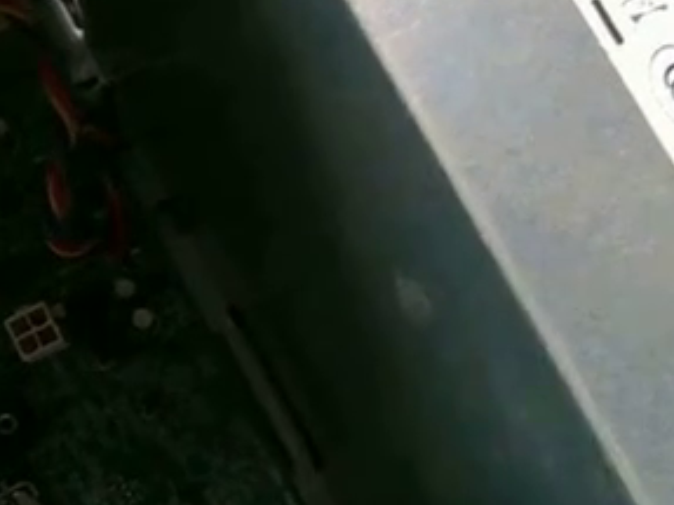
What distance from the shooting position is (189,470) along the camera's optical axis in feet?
0.685

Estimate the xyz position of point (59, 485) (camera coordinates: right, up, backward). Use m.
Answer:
(-0.062, -0.052, -0.202)

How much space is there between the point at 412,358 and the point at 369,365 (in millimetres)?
22

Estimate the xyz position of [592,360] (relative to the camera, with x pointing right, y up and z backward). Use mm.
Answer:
(21, -9, -79)

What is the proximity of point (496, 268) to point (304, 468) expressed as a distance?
148 mm

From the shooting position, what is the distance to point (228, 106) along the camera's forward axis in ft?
0.446

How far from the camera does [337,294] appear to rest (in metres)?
0.134

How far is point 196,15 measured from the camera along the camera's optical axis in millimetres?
129

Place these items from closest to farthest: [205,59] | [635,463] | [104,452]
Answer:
[635,463] < [205,59] < [104,452]

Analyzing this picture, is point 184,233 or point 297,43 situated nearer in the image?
point 297,43

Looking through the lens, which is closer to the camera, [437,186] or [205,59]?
[437,186]

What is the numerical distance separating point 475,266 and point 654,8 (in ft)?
0.092

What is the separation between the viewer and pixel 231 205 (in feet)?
0.564

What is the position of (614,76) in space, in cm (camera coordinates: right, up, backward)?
(2.4, 1.5, -8.4)

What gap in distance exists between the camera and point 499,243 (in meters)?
0.080

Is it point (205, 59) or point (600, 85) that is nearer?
point (600, 85)

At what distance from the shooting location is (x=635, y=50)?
8.5 cm

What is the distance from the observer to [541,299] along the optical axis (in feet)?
0.261

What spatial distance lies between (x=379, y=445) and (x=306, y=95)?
0.075 metres

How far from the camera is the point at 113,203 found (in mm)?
216

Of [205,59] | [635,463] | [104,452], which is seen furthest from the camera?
[104,452]

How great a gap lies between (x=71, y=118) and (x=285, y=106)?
47 millimetres
